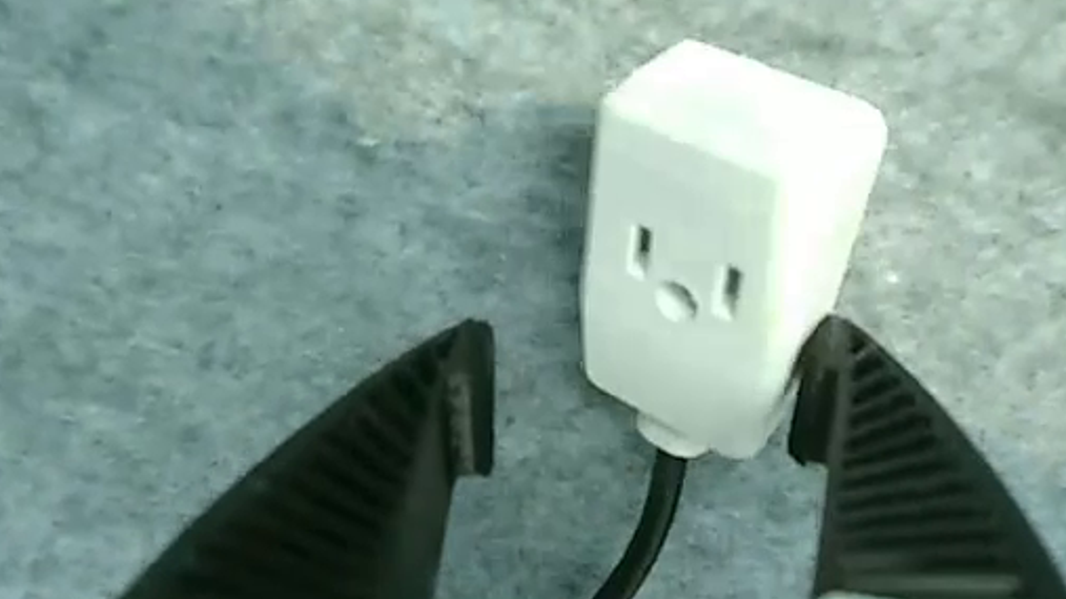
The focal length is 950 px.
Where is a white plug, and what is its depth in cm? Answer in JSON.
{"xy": [732, 171], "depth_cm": 10.1}
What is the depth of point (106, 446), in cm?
15.7
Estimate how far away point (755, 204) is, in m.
0.102
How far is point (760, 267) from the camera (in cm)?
10.5
